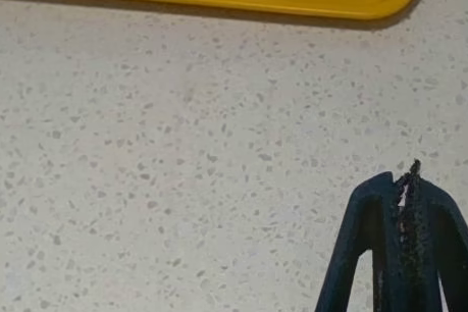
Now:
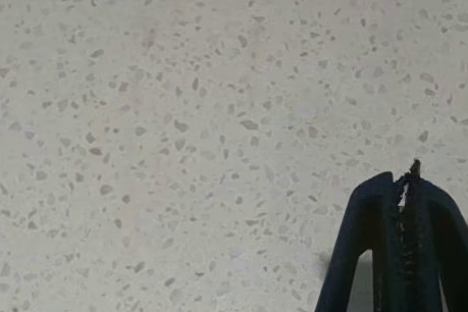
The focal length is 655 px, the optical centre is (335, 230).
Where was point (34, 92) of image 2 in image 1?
[99, 133]
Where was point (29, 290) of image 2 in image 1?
[88, 280]
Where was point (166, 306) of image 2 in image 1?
[198, 292]
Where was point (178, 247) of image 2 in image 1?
[208, 247]
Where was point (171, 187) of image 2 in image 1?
[204, 202]
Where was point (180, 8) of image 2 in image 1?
[213, 74]
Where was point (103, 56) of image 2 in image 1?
[153, 108]
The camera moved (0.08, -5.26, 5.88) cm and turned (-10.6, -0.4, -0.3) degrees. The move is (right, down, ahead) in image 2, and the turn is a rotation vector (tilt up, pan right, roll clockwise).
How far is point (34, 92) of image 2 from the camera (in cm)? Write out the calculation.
In image 1: (99, 133)
Lens distortion: small
Corrected for the turn = (99, 133) rotated by (10.6, 0.4, 0.3) degrees = (94, 3)
Shift in y = 3 − 92 = -89 px
Pixels from centre = 3 − 230 = -227 px
Depth = (focal length × move down − pixels from centre × move ahead) / shift = (655 × (-5.26) − (-227) × 5.88) / (-89) = (-3445.3 − (-1334.76)) / (-89) = -2110.54 / (-89) = 23.7 cm
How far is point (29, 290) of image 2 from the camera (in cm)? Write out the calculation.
In image 1: (88, 280)
Lens distortion: small
Corrected for the turn = (88, 280) rotated by (10.6, 0.4, 0.3) degrees = (92, 157)
Shift in y = 157 − 290 = -133 px
Pixels from centre = 157 − 230 = -73 px
Depth = (focal length × move down − pixels from centre × move ahead) / shift = (655 × (-5.26) − (-73) × 5.88) / (-133) = (-3445.3 − (-429.24)) / (-133) = -3016.06 / (-133) = 22.7 cm
